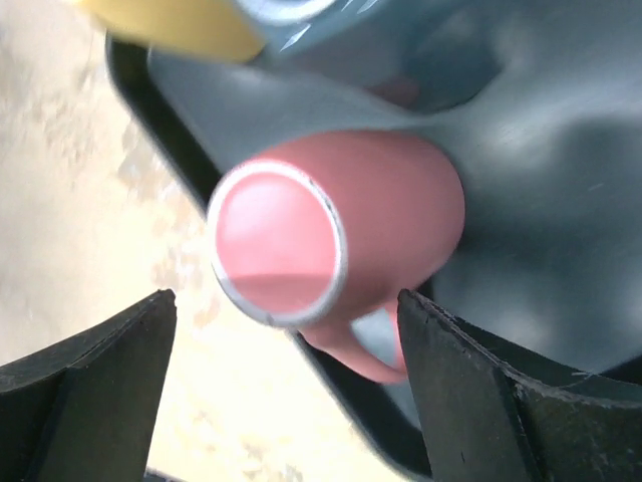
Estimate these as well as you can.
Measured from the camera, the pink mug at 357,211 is fourteen centimetres away.
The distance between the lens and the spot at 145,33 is nineteen centimetres.
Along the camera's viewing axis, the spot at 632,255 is eighteen centimetres out.
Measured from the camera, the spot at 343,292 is thirteen centimetres away.
